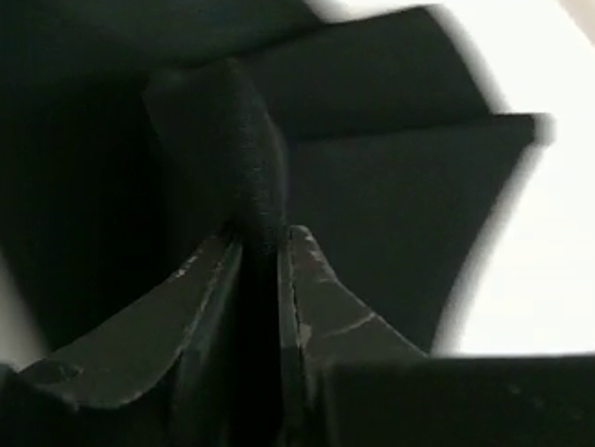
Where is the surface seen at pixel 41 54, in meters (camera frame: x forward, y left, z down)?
(0.248, 0.089, -0.059)

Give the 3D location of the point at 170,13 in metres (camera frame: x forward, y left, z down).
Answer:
(0.287, 0.051, -0.085)

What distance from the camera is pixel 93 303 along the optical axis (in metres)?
0.247

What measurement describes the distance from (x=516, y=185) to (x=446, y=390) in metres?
0.460

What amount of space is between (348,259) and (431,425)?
1.010ft

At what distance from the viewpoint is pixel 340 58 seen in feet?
1.161

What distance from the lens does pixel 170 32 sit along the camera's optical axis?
0.286m

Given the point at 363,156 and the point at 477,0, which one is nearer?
the point at 363,156

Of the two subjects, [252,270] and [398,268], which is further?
[398,268]

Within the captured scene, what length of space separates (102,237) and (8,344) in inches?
1.79

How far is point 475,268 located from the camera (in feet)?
1.403

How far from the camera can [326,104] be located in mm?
341

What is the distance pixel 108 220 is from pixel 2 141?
0.144 ft

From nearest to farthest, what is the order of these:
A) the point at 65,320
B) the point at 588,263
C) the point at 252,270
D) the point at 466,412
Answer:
1. the point at 466,412
2. the point at 252,270
3. the point at 65,320
4. the point at 588,263

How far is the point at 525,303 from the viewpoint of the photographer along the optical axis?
0.465 m

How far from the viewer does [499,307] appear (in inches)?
17.34

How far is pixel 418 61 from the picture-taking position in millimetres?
400

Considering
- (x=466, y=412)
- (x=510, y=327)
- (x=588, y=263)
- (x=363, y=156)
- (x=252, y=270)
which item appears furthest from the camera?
(x=588, y=263)

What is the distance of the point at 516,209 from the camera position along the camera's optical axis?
0.473 m

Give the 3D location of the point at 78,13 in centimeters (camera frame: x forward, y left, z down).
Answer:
(25.8, 8.0, -7.7)

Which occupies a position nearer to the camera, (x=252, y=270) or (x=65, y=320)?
(x=252, y=270)

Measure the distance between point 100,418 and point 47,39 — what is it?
231 millimetres
